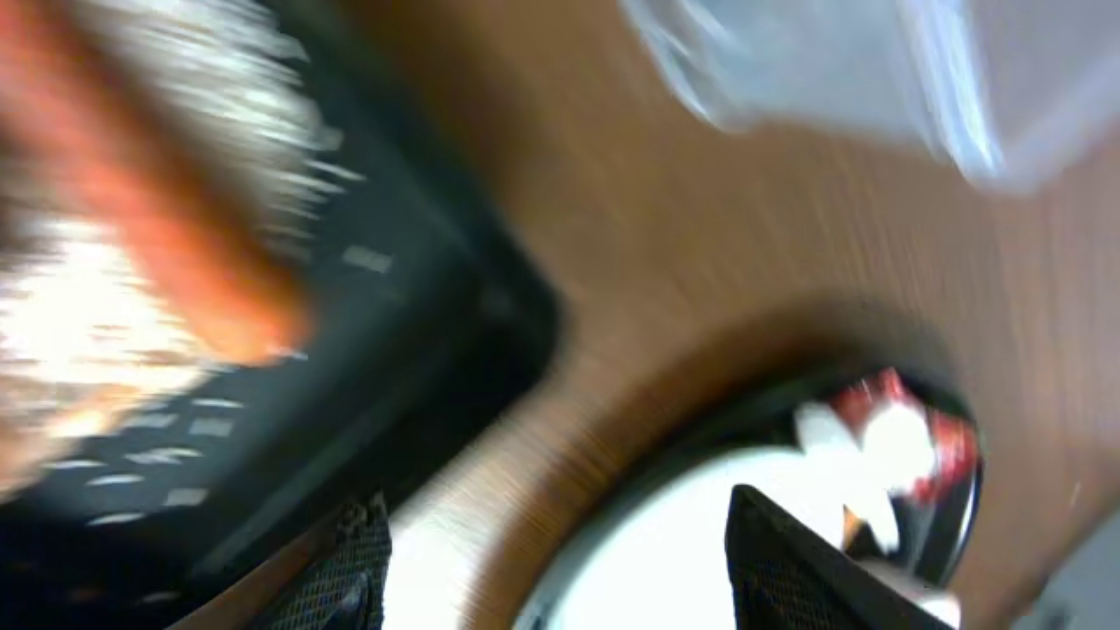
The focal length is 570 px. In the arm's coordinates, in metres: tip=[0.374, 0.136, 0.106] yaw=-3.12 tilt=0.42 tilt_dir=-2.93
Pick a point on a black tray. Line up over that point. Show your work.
Black tray: at (429, 350)
Going straight down, the gripper lands at: (421, 300)
Error right in the image ≈ 0.002 m
Error up in the image ≈ -0.019 m
Image right, in the arm's axes = (cos(yaw), sin(yaw)) = (cos(-3.12), sin(-3.12)) = (-1.000, -0.022)
Image up, in the arm's axes = (-sin(yaw), cos(yaw)) = (0.022, -1.000)
Move = error right · image right + error up · image up = 0.002 · (-1.000, -0.022) + (-0.019) · (0.022, -1.000) = (-0.002, 0.019) m
Target = tip + move = (0.374, 0.136) + (-0.002, 0.019) = (0.372, 0.155) m
Length of the move = √((-0.002)² + 0.019²) = 0.019 m
Lined up before the move (within 0.02 m)? 0.019 < 0.02, so yes
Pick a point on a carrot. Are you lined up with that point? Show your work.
Carrot: at (95, 133)
Going straight down, the gripper lands at: (421, 300)
Error right in the image ≈ -0.071 m
Error up in the image ≈ 0.059 m
Image right, in the arm's axes = (cos(yaw), sin(yaw)) = (cos(-3.12), sin(-3.12)) = (-1.000, -0.022)
Image up, in the arm's axes = (-sin(yaw), cos(yaw)) = (0.022, -1.000)
Move = error right · image right + error up · image up = -0.071 · (-1.000, -0.022) + 0.059 · (0.022, -1.000) = (0.072, -0.057) m
Target = tip + move = (0.374, 0.136) + (0.072, -0.057) = (0.446, 0.079) m
Length of the move = √(0.072² + (-0.057)²) = 0.092 m
Lined up (within 0.02 m)? 0.092 ≥ 0.02, so no
